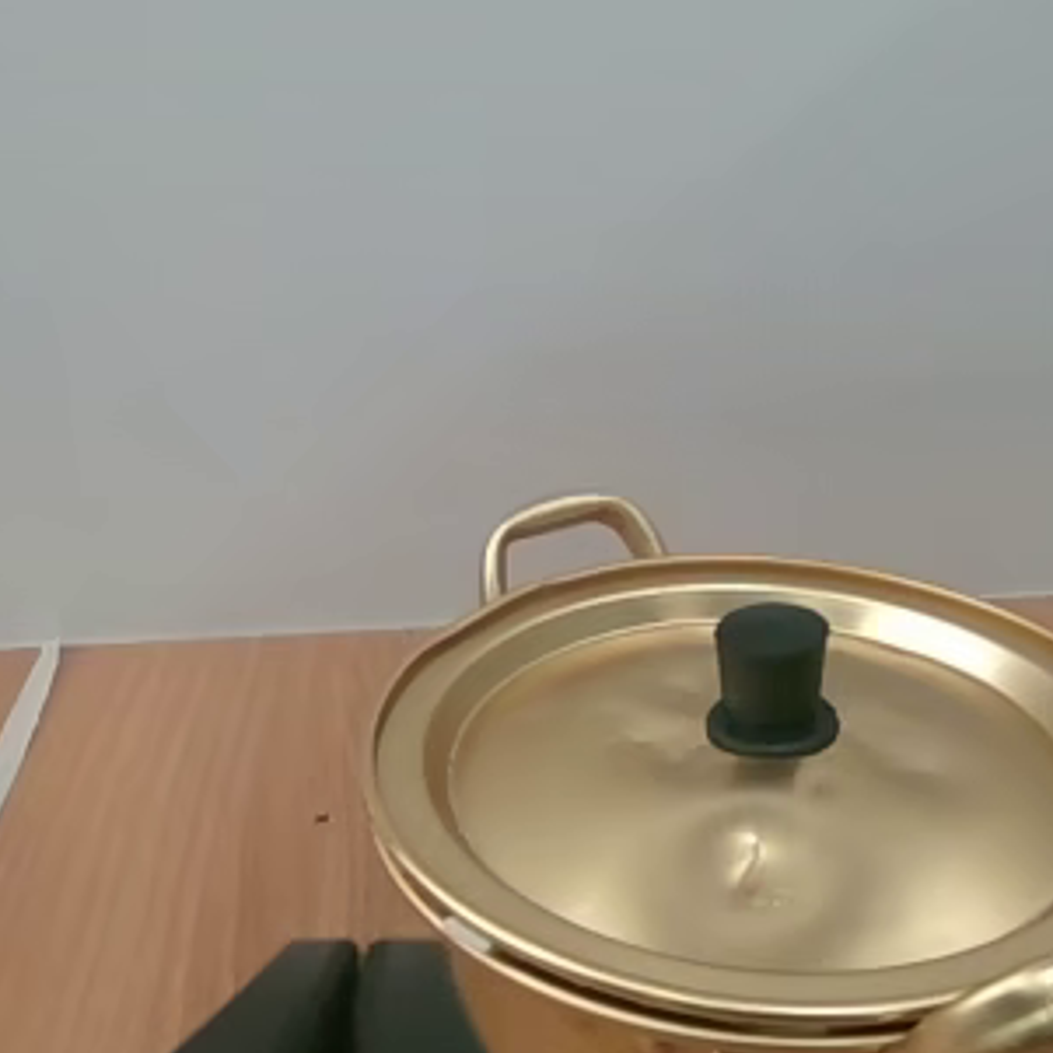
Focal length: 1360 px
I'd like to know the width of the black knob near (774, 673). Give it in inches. 0.8 in
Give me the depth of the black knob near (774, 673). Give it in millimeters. 272 mm
